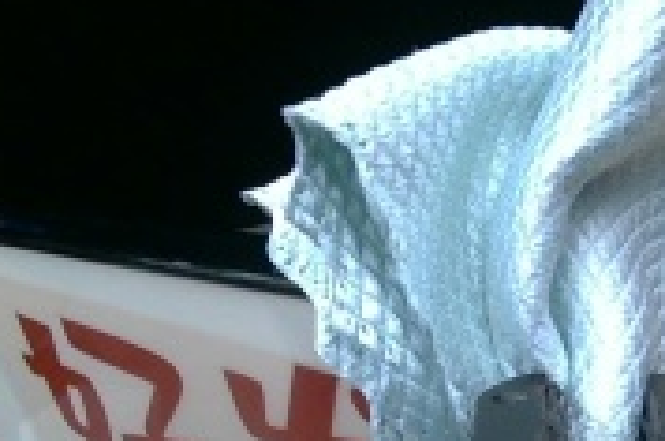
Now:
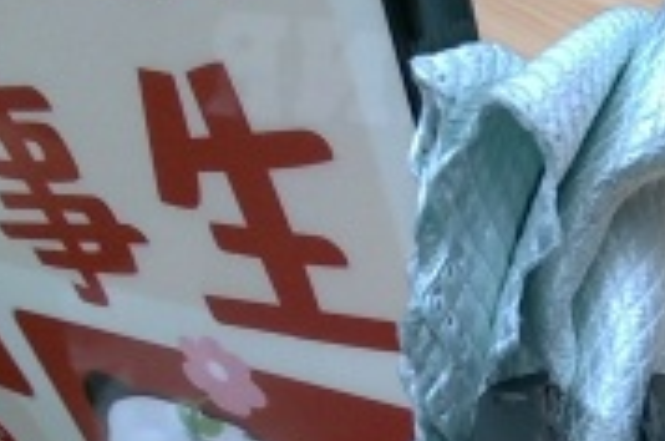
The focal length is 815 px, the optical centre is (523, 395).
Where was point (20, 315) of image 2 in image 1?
out of view
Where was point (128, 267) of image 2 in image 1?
out of view
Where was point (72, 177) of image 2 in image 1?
out of view
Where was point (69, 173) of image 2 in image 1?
out of view
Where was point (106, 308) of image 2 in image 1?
out of view
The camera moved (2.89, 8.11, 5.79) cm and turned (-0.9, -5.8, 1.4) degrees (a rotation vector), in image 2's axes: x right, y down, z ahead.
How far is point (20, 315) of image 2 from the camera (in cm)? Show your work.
Same point in image 1: out of view, so can't triangulate
Depth ≈ 18.0 cm
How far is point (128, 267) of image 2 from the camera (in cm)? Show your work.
Same point in image 1: out of view, so can't triangulate
Depth ≈ 14.6 cm
